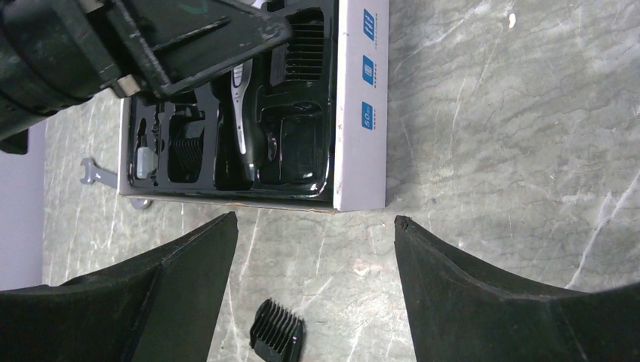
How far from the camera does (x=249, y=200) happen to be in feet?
0.757

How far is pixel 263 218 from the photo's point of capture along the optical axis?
0.300 meters

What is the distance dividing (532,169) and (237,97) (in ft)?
0.667

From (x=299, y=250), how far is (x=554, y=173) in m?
0.187

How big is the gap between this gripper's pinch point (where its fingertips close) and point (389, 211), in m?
0.095

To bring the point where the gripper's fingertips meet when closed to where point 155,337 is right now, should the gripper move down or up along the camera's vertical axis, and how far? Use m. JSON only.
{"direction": "down", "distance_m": 0.020}

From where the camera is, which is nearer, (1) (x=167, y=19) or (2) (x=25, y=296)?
(2) (x=25, y=296)

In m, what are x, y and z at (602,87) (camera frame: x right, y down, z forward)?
(0.141, -0.047, 0.165)

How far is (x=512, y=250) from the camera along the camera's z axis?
0.608 ft

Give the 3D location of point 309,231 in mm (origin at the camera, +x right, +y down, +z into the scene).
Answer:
(-13, 43, 268)

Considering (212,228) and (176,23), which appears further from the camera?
(176,23)

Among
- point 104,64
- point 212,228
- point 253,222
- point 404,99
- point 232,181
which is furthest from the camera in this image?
point 253,222

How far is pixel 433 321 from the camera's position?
9.2 cm

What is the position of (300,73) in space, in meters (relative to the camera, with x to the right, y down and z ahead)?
(-0.017, -0.070, 0.215)

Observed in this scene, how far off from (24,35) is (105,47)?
0.041m

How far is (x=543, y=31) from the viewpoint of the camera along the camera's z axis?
180 mm

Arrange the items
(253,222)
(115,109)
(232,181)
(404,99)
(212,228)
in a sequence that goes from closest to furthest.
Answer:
(212,228)
(404,99)
(232,181)
(253,222)
(115,109)

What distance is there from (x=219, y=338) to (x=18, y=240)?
0.606 metres

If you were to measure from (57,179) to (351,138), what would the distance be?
0.686 m

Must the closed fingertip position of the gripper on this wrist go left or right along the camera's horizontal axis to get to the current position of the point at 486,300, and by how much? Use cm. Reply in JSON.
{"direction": "right", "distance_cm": 3.6}

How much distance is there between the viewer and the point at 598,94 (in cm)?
16.6

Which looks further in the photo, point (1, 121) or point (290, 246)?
point (290, 246)

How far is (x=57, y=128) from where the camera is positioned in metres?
0.632

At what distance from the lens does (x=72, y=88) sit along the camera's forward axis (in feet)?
0.601

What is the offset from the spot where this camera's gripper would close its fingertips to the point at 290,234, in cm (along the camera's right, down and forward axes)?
(-2.5, 2.9, 13.1)

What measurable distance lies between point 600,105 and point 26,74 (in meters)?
0.297

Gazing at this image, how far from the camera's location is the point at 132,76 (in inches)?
6.67
